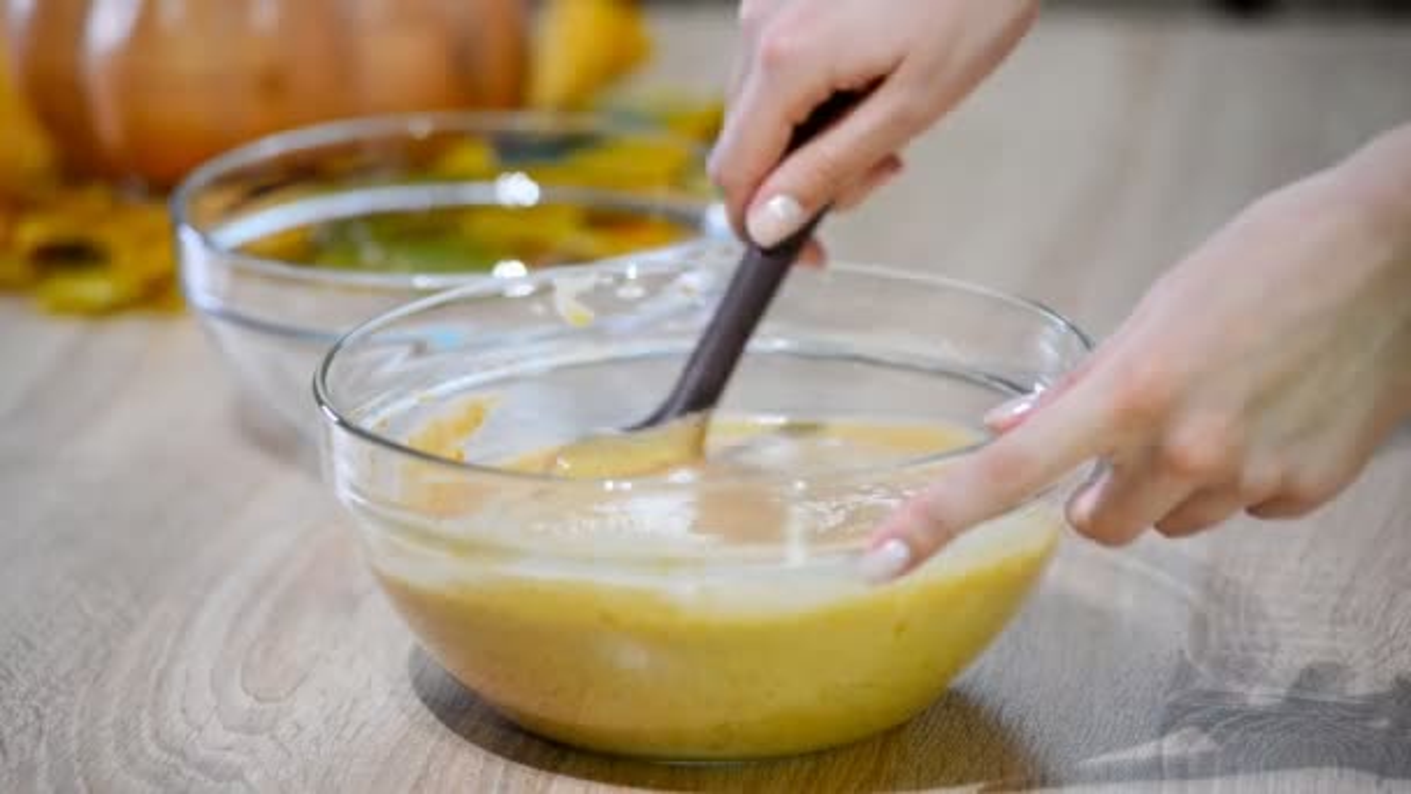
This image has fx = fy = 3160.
| the dark silicone spatula z-depth | 1.02 m |
| the glass mixing bowl @ 678,549 → the dark silicone spatula @ 706,358 length | 0.17 m |
| distance camera to the glass mixing bowl @ 678,549 | 0.86 m |
| point 1145,616 to point 901,300 dist | 0.13 m |
| point 367,665 camera range | 0.99 m |
| point 894,312 camera distance | 1.04 m |
| point 1145,616 depth | 1.01 m |
